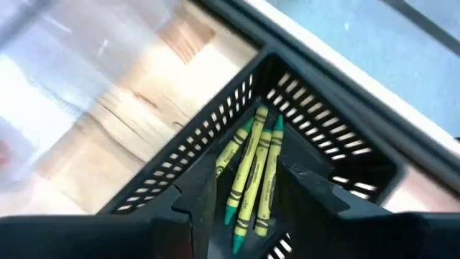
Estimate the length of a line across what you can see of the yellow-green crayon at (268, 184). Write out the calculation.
Actual size: about 9.1 cm
Endpoints: (260, 235), (280, 115)
Size in the image = sqrt((280 - 260)^2 + (235 - 115)^2) = 122 px
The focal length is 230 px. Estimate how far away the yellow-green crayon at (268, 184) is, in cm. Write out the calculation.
Distance = focal length * actual size / size in the image = 230 * 9.1 / 122 = 17.2 cm
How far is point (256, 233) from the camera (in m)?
0.167
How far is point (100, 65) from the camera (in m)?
0.190
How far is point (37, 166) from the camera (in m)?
0.175
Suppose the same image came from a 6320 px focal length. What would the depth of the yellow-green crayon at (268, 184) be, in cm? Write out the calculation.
Distance = focal length * actual size / size in the image = 6320 * 9.1 / 122 = 471.4 cm
